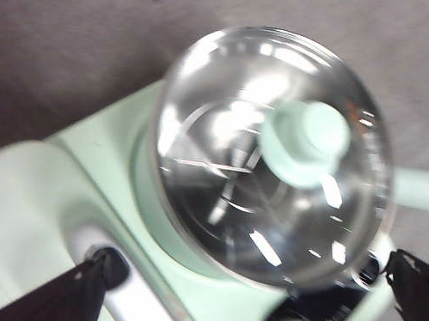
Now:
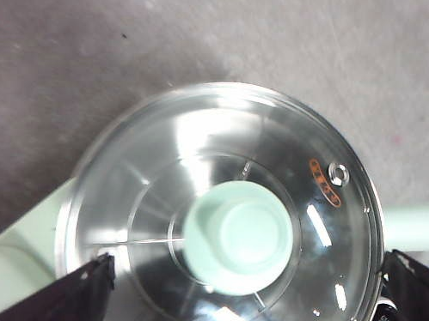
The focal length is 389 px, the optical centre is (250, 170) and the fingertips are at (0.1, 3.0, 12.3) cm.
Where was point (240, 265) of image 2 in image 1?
[321, 149]
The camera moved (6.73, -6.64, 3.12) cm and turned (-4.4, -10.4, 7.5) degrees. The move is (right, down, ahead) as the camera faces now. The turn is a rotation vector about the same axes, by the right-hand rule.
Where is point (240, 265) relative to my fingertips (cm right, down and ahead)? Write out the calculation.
Match in image 1: (321, 149)
Lens distortion: small
Without the rotation = (321, 149) rotated by (4.4, 10.4, -7.5) degrees = (392, 103)
Disparity in y = 103 − 265 = -162 px
Pixels from centre = 103 − 170 = -67 px
Depth = (focal length × move down − pixels from centre × move ahead) ÷ disparity = (389 × (-6.64) − (-67) × 3.12) ÷ (-162) = (-2582.96 − (-209.04)) ÷ (-162) = -2373.92 ÷ (-162) = 14.7 cm
Right of the camera = (x − centre x) × depth ÷ focal length = (240 − 250) × 14.7 ÷ 389 = -0.4 cm
Down from the camera = (y − centre y) × depth ÷ focal length = (265 − 170) × 14.7 ÷ 389 = 3.6 cm
Offset = (right, down, depth) − fingertips = (-0.4, 3.6, 14.7) − (0.1, 3.0, 12.3) = (-0.5, 0.6, 2.4) cm
Between the fingers? no
